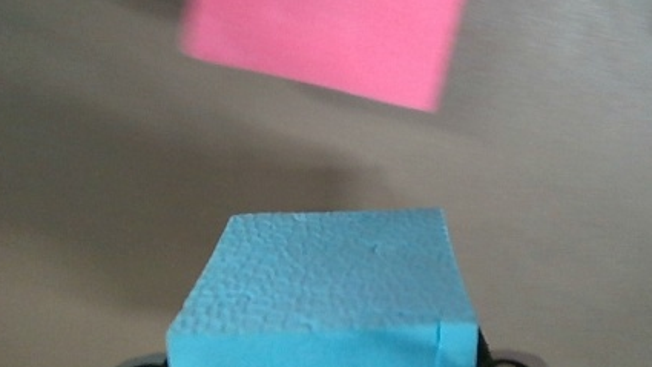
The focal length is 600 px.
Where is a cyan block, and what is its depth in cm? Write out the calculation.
Location: (321, 340)
Endpoints: (167, 336), (477, 336)
Apparent size = 477 − 167 = 310 px
Actual size ≈ 5.9 cm
Distance from the camera = focal length × actual size / apparent size = 600 × 5.9 / 310 = 11.4 cm
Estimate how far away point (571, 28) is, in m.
0.20
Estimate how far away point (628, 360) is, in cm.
23.2
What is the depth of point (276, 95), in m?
0.20
